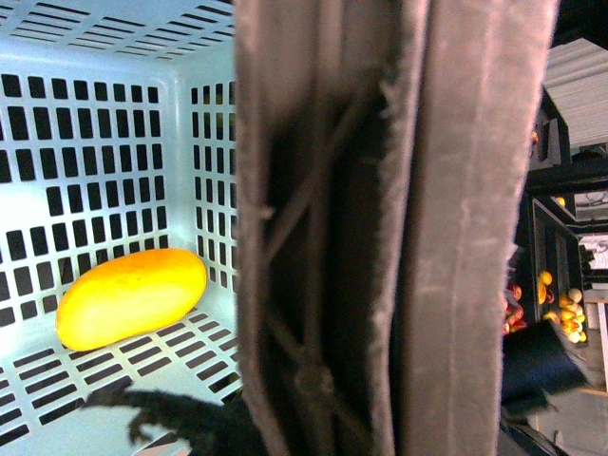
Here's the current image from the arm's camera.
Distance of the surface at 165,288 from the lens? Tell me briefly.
Estimated at 12.0 in.

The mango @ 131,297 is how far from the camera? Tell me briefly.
Close to 11.3 in.

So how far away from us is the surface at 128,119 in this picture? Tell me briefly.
11.7 in from the camera.

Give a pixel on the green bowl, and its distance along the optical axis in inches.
I don't see any green bowl in this image.

